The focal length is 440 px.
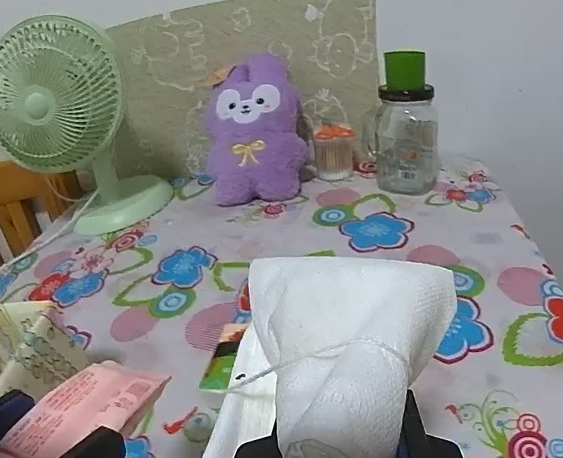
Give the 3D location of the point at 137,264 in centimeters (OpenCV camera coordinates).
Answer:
(-17.5, 3.9, 51.6)

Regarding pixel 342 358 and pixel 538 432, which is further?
pixel 538 432

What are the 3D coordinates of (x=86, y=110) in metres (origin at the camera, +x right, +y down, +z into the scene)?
(-0.245, -0.152, 0.504)

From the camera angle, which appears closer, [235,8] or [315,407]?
[315,407]

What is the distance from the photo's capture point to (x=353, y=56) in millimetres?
634

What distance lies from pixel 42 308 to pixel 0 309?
4.8 cm

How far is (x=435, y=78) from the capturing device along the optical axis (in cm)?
62.7

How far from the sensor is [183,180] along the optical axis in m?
0.740

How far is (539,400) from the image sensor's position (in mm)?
255

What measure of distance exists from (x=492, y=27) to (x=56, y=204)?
802 mm

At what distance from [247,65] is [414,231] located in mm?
360

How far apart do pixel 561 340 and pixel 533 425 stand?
9.6 centimetres

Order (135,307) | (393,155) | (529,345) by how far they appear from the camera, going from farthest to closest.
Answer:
(393,155)
(135,307)
(529,345)

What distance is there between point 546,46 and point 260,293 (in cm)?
66.9

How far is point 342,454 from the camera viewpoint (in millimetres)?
83

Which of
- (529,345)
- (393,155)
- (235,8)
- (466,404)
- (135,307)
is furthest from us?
(235,8)

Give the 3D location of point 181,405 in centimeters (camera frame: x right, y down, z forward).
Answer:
(-7.9, 13.0, 31.1)

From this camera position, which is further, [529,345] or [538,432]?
[529,345]

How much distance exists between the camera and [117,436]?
130 mm

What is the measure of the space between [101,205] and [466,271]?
1.740 feet

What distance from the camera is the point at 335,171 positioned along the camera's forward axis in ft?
2.102

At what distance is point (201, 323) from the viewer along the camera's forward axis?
1.301ft

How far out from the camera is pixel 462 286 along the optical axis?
1.260ft
